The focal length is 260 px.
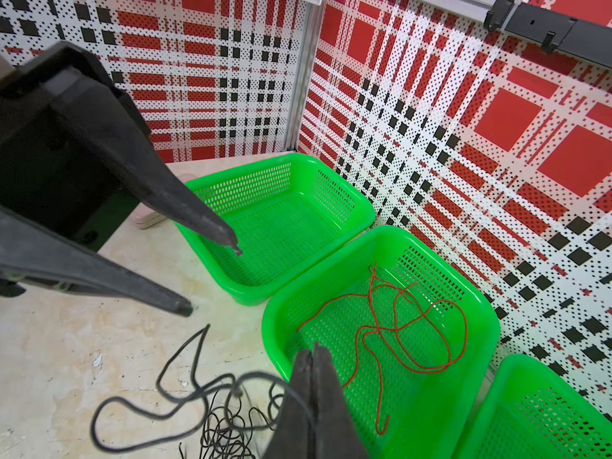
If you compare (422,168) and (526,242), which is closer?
(526,242)

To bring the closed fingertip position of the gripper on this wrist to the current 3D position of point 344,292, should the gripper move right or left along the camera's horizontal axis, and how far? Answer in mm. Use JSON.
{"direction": "right", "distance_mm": 75}

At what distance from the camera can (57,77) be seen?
0.343 ft

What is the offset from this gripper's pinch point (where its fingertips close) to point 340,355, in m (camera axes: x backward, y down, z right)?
(-0.335, 0.148, 0.057)

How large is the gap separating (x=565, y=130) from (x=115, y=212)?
531mm

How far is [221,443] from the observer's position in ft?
1.078

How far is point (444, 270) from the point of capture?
1.632 feet

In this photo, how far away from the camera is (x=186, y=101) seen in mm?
653

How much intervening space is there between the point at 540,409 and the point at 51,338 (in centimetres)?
73.3

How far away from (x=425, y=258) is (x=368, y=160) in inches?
11.06

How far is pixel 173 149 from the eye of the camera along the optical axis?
0.716m

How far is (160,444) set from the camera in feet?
1.037

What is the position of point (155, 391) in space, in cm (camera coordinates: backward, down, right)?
(-34.9, 20.0, -19.9)

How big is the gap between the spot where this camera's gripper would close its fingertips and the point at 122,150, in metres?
0.108

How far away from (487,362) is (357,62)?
2.062 ft

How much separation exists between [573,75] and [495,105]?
9.4 centimetres

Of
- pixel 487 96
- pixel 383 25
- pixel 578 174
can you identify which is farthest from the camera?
pixel 383 25

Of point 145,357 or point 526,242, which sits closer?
point 145,357

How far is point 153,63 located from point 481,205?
0.734 meters

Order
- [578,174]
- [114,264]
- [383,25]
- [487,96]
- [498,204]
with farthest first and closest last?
[383,25], [498,204], [487,96], [578,174], [114,264]

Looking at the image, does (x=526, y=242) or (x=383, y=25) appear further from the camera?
(x=383, y=25)

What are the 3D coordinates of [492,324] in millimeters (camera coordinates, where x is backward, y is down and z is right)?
(-429, 150, 316)

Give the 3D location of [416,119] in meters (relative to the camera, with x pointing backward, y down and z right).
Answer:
(-0.533, -0.217, 0.233)

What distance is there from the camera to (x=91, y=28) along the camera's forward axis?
48.6 centimetres

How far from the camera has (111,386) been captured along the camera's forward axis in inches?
13.48

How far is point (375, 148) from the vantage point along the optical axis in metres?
0.641

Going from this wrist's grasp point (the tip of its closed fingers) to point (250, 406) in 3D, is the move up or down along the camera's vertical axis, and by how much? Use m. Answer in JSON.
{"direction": "down", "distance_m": 0.179}
